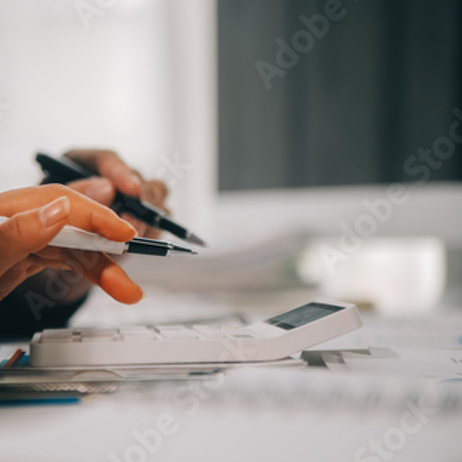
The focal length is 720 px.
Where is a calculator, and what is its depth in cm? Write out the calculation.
Pixel: (196, 341)
Opposite edges: (30, 355), (359, 326)
Apparent span = √((359 - 30)² + (355 - 326)²) = 330 px
Actual span ≈ 14.1 cm
Depth = focal length × actual span / apparent span = 720 × 14.1 / 330 = 30.8 cm
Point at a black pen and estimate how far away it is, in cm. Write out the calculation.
Pixel: (120, 199)
Opposite edges: (36, 156), (205, 243)
Apparent span = √((205 - 36)² + (243 - 156)²) = 190 px
Actual span ≈ 12.0 cm
Depth = focal length × actual span / apparent span = 720 × 12.0 / 190 = 45.5 cm
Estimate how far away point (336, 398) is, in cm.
25.2
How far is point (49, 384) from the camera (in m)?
0.277
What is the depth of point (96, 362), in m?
0.301
